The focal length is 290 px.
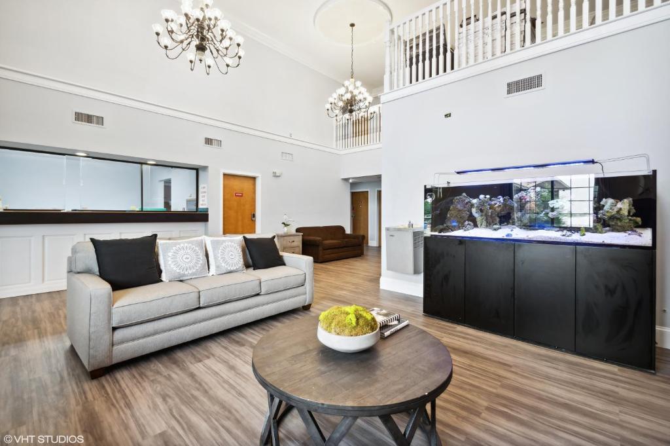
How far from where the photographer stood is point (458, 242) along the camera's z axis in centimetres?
311

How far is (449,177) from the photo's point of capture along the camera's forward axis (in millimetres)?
3889

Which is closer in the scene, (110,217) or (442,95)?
(442,95)

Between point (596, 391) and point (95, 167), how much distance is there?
6.81 m

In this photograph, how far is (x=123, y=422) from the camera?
5.30 feet

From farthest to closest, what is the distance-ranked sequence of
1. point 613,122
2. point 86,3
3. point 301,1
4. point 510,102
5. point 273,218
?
point 273,218, point 301,1, point 86,3, point 510,102, point 613,122

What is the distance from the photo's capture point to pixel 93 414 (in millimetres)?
1673

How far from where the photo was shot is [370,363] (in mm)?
1388

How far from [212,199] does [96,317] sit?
166 inches

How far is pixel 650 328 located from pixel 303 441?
2.61 meters

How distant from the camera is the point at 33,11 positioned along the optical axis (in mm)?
4090

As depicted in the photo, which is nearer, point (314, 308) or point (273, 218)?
point (314, 308)

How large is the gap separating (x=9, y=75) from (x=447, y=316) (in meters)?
6.42

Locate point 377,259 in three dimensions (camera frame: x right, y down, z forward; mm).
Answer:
(1101, 939, 7562)

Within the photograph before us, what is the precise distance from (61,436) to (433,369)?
1.93 meters

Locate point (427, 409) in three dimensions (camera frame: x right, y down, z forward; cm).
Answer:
(55, 112, 173)

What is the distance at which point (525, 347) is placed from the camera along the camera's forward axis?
2.59 metres

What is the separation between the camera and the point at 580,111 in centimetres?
297

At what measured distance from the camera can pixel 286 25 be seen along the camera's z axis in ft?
20.9

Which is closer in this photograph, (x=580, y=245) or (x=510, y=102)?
(x=580, y=245)

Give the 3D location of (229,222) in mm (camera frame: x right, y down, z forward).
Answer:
(-2345, -15, 6434)

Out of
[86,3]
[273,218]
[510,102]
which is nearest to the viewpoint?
[510,102]

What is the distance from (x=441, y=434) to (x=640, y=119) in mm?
3270
